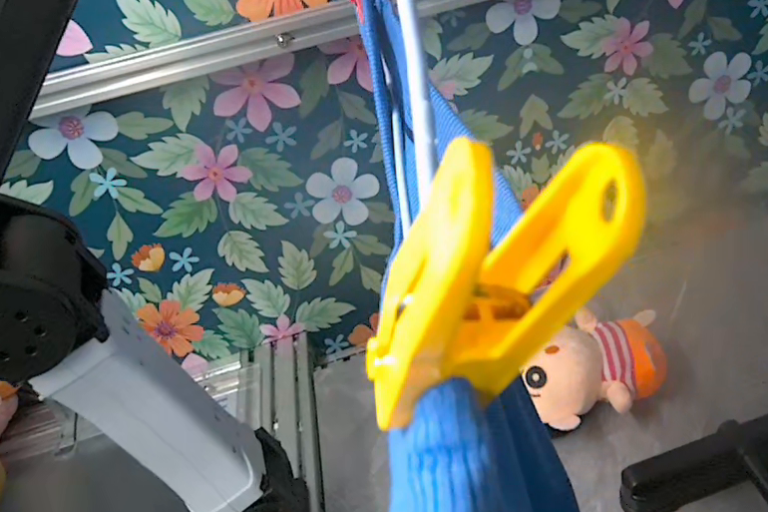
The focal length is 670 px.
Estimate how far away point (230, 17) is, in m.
0.688
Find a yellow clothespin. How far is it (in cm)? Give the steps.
Position in the image: (463, 314)
Opposite edges: (404, 240), (567, 320)
Apparent size = √((567 - 404)² + (320 - 240)²) = 182 px
True size ≈ 2.8 cm
Depth = focal length × true size / apparent size = 670 × 2.8 / 182 = 10.3 cm
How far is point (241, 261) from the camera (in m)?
0.839
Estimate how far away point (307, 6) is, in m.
0.697
